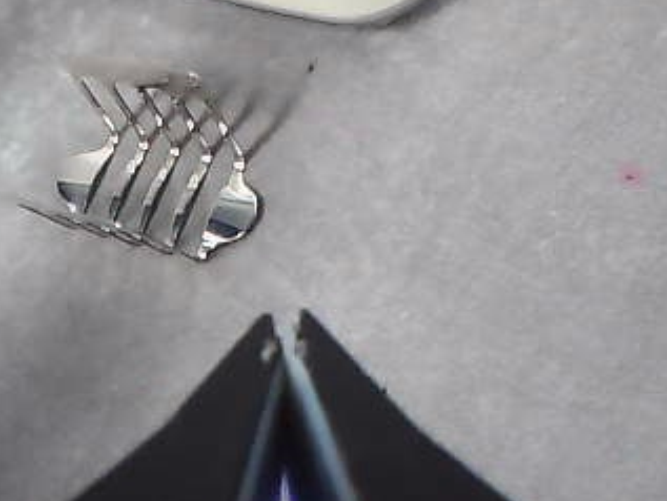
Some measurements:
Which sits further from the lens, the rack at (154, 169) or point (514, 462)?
the rack at (154, 169)
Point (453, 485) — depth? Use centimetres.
8.9 cm
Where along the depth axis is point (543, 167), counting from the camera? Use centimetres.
40.2 cm
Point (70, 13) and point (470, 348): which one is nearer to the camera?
point (470, 348)
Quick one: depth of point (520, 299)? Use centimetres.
38.5 cm
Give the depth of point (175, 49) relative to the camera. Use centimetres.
48.8 cm
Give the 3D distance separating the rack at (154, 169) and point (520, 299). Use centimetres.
19.0 cm
